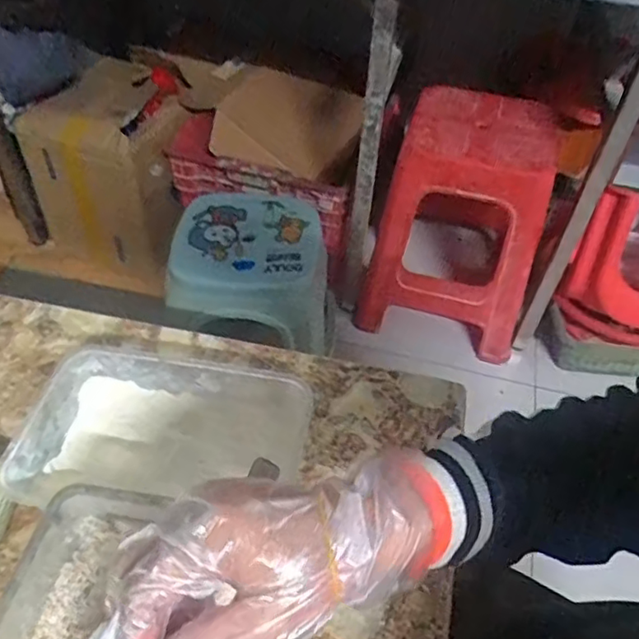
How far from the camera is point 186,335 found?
604 millimetres

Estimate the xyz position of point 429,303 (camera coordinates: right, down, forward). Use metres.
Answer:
(0.220, -0.032, 1.188)

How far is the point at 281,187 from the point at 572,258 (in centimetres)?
57.5

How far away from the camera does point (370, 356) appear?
127.2 cm

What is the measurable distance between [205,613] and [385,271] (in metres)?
0.971

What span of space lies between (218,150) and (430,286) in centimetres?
57.7

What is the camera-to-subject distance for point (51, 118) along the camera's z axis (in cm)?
117.8

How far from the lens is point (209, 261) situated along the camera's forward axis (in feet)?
3.219

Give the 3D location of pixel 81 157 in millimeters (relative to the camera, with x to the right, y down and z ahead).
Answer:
(-469, -320, 1171)

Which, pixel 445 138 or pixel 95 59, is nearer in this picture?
pixel 445 138

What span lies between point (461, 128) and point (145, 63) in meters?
0.657

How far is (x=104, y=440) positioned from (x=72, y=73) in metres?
0.956

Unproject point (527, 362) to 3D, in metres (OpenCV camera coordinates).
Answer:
(0.435, 0.090, 1.240)

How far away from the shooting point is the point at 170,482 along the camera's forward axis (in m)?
0.475

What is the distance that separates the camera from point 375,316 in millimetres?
1246

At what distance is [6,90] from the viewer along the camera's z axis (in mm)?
1122

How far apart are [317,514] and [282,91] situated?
1.142 metres

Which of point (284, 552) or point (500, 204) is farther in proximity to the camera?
point (500, 204)

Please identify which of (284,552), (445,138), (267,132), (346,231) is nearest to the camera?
(284,552)

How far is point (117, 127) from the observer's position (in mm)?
1140

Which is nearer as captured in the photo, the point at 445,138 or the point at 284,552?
the point at 284,552

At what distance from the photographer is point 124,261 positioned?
132.2 cm

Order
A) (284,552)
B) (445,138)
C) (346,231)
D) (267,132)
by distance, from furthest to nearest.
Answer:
(267,132), (346,231), (445,138), (284,552)
